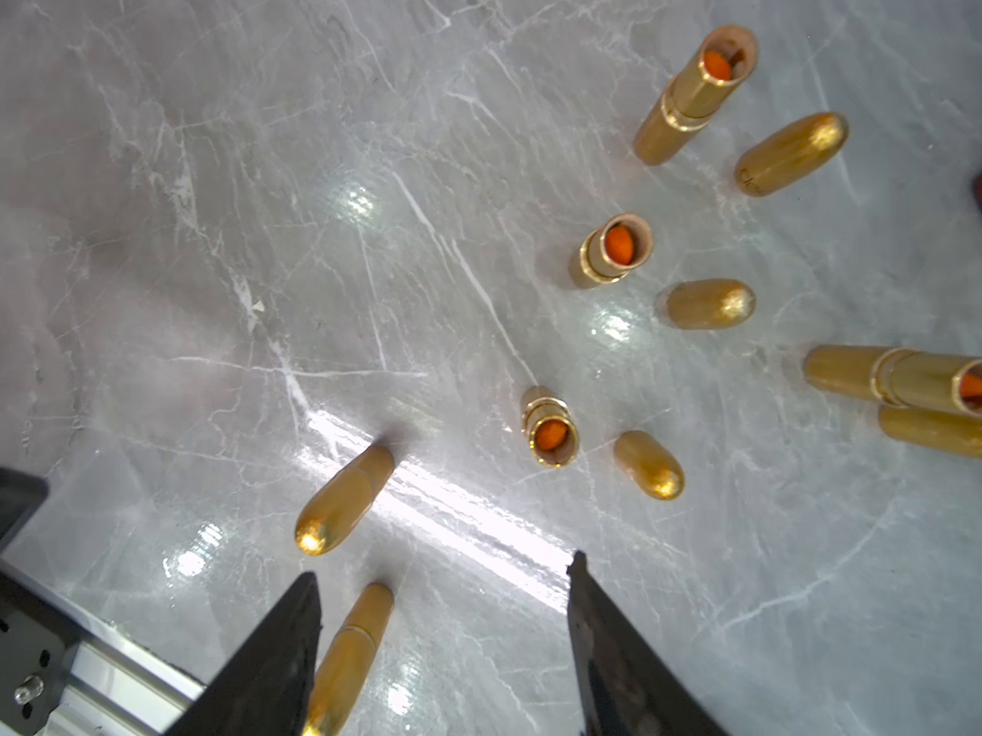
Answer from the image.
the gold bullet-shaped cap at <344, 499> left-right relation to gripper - left
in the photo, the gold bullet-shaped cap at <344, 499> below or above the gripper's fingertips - above
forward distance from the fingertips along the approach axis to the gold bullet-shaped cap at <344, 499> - 5 cm
